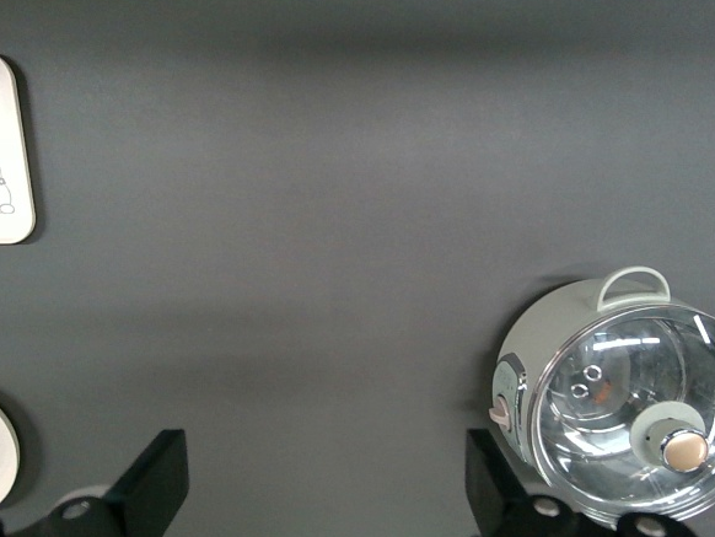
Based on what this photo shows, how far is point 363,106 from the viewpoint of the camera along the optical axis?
54.9 cm

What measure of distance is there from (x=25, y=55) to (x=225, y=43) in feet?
0.76

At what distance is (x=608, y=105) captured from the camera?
21.64 inches

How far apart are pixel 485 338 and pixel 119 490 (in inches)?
21.02

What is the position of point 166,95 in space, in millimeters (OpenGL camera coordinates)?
(-221, 200, -546)

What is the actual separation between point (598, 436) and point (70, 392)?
25.97 inches

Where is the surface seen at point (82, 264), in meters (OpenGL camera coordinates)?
(-0.342, 0.005, -0.581)

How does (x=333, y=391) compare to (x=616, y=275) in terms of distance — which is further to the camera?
(x=333, y=391)

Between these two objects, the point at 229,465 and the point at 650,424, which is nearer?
the point at 650,424

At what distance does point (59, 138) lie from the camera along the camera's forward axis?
0.55 meters

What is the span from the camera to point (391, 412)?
61.7cm

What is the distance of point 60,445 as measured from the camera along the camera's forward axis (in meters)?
0.63

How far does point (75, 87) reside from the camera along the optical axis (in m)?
0.54

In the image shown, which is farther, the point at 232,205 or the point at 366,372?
the point at 366,372

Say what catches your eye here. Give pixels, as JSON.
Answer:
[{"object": "glass lid", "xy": [622, 406]}]

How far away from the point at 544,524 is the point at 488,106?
522mm

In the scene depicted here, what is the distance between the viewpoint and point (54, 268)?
58.2 centimetres

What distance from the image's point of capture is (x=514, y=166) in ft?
1.84
